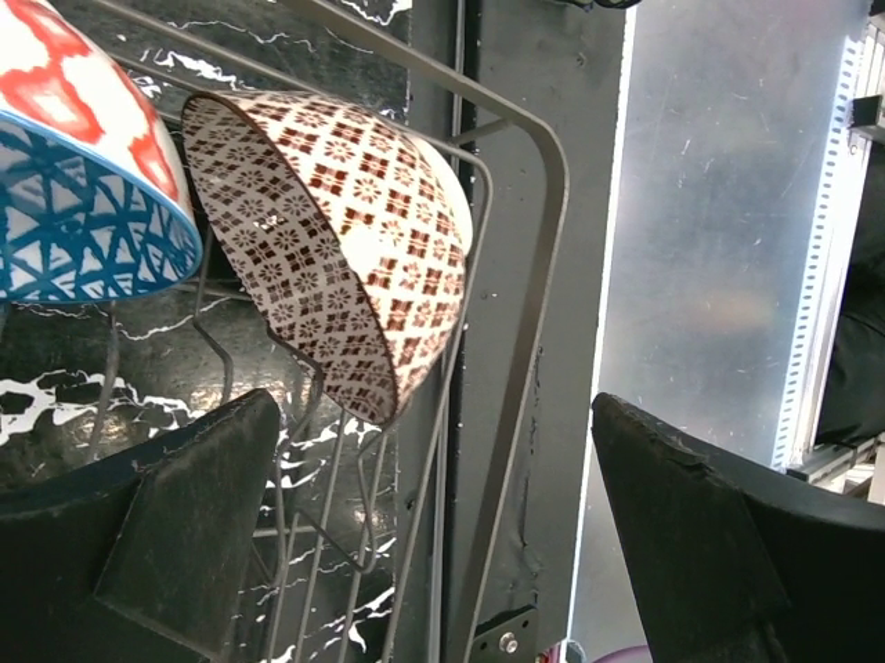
With the blue patterned bowl near (97, 217) as the goal, is the required motion of the beige patterned bowl near (329, 213) to the left or to the right in the image?
left
Would the gripper fingertips overshoot the blue patterned bowl near (97, 217) given a forward move of 0.05 m?
no
